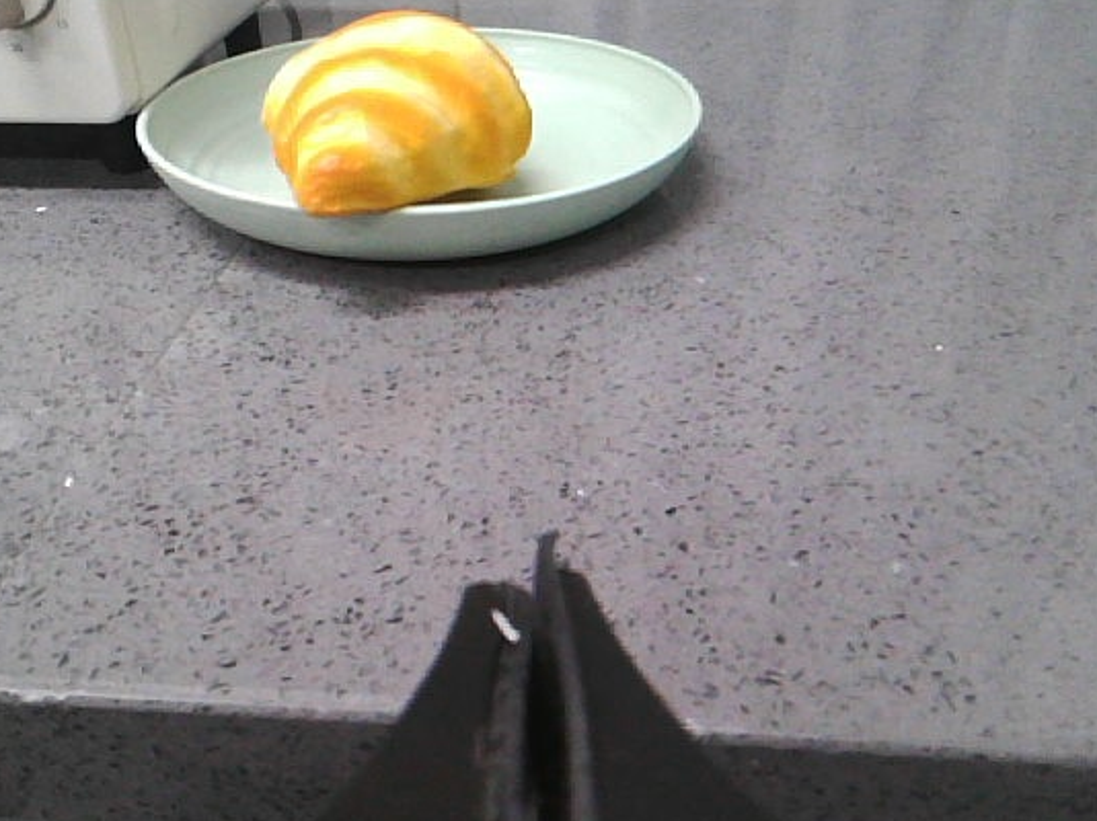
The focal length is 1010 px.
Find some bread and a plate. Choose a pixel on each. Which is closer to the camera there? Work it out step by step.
Bread: at (395, 111), depth ~ 27.7 cm
Plate: at (619, 115), depth ~ 39.8 cm
Comparison: 27.7 < 39.8
Answer: bread
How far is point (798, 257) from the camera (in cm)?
31.6
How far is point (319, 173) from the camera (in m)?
0.262
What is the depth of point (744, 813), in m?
0.070
